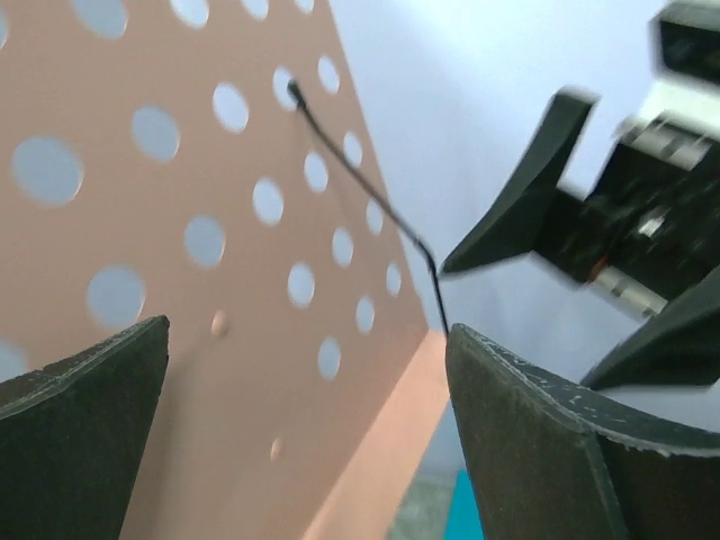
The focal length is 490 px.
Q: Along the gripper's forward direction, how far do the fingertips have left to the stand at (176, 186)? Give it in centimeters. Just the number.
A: 5.9
